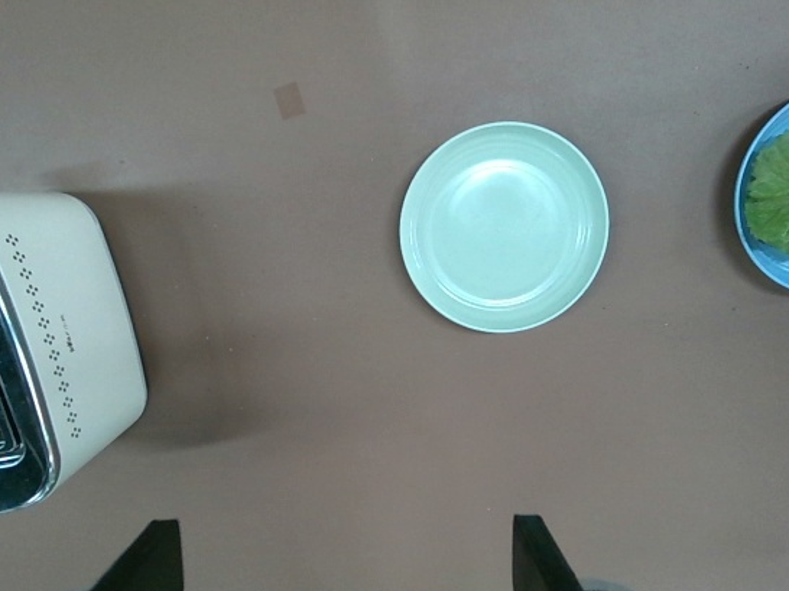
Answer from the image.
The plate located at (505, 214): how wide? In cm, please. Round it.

20

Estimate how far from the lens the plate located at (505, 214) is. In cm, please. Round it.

54

